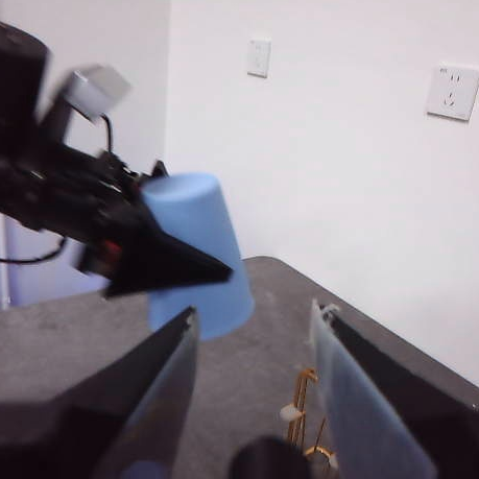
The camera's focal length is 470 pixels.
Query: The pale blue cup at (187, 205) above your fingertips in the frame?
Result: yes
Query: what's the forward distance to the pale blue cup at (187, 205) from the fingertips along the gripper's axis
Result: 21.1 cm
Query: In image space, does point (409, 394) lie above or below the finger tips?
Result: below
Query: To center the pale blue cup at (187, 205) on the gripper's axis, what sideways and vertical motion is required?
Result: left 5.5 cm, down 3.3 cm
